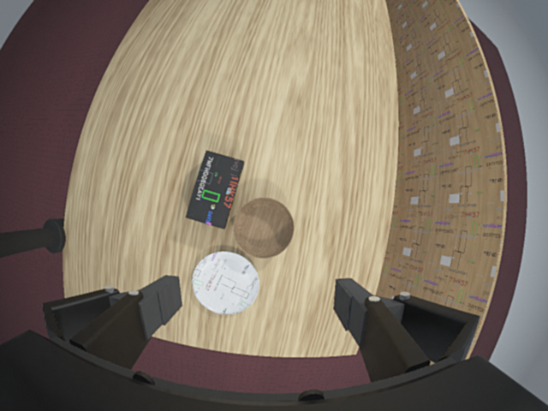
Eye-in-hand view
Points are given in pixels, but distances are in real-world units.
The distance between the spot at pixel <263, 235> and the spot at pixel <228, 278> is 120 millimetres.
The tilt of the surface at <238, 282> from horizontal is 0 deg.
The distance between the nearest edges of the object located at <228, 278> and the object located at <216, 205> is 49 millimetres.
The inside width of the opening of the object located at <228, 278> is 139 millimetres.
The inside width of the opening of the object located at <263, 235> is 117 millimetres.
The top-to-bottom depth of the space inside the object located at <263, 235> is 34 millimetres.
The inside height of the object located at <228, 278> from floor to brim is 10 millimetres.
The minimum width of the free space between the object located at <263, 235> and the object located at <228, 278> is 18 millimetres.
